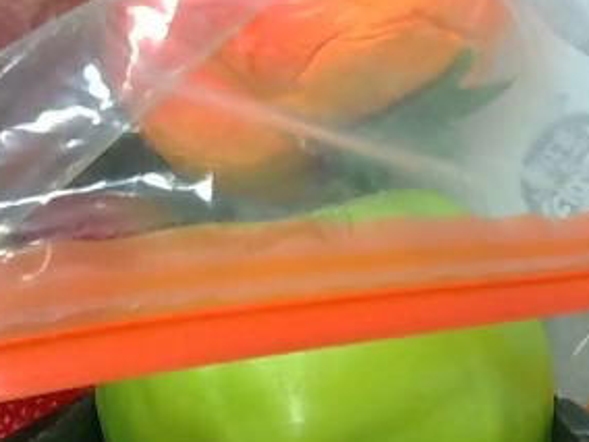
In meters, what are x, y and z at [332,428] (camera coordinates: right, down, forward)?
(0.005, 0.029, 0.110)

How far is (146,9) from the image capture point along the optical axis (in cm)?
17.3

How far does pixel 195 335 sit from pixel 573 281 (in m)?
0.05

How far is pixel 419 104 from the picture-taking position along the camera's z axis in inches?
7.46

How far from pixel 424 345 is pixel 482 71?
97mm

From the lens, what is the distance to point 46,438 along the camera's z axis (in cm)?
12.0

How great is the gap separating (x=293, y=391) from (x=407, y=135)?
94mm

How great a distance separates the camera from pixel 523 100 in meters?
0.20

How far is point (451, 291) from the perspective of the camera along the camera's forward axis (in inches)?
4.30

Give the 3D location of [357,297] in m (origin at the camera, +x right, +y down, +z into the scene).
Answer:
(0.008, 0.010, 0.106)

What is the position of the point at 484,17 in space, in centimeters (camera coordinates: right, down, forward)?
(4.3, -4.6, 18.8)

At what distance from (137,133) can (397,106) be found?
57mm

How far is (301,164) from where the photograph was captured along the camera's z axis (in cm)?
18.1

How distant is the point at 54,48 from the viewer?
0.18m

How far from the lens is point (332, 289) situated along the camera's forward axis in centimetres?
10.6

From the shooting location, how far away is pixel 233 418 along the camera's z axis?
4.39 inches

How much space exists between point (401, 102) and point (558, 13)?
4.9 cm
